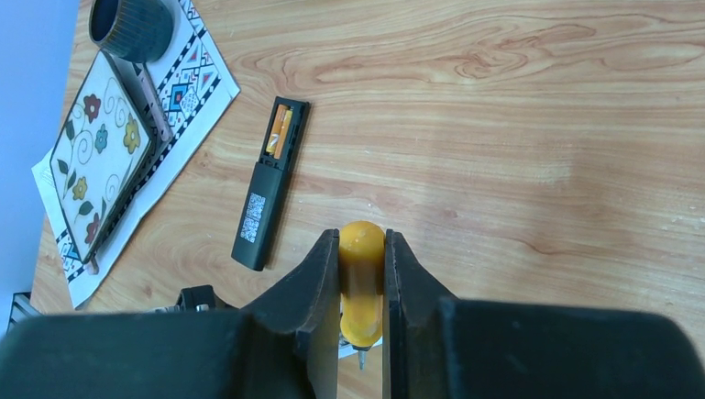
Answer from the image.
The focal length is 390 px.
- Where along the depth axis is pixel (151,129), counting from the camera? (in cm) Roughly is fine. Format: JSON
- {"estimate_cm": 48}
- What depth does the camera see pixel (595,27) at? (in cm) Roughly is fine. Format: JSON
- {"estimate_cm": 22}
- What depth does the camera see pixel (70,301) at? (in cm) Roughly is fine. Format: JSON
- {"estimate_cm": 57}
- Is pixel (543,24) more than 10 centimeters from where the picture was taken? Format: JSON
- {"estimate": true}
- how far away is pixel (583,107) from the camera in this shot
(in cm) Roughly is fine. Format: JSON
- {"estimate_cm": 22}
